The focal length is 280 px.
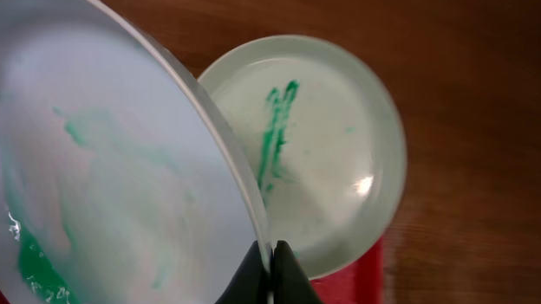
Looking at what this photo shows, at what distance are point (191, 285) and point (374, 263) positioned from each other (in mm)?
175

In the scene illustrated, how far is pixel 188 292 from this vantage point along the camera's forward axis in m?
0.121

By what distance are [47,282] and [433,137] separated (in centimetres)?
34.5

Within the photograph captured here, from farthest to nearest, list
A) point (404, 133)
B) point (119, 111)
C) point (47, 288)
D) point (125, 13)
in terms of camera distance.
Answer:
point (404, 133), point (125, 13), point (47, 288), point (119, 111)

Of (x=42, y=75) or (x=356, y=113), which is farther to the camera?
(x=356, y=113)

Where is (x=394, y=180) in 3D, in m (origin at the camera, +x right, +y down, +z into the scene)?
(0.105, 0.024, 0.236)

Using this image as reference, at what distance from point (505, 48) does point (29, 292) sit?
541 mm

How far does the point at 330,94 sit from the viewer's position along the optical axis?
241 millimetres

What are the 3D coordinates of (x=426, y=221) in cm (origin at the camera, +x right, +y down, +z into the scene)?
(15.8, 7.0, 28.4)

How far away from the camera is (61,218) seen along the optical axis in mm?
131

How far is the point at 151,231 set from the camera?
123mm

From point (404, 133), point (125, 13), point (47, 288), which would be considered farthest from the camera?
point (404, 133)

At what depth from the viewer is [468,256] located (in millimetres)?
293

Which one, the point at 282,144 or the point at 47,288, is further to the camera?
the point at 282,144

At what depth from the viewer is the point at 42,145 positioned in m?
0.125

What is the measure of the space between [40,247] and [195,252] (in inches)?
3.38

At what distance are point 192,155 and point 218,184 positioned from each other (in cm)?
1.4

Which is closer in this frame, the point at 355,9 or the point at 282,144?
the point at 282,144

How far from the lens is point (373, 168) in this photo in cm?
24.5

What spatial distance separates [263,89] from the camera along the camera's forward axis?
0.740ft

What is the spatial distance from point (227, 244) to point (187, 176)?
0.102ft

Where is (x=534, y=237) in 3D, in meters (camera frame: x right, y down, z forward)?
(0.310, 0.101, 0.329)

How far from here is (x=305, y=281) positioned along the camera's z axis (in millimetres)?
66
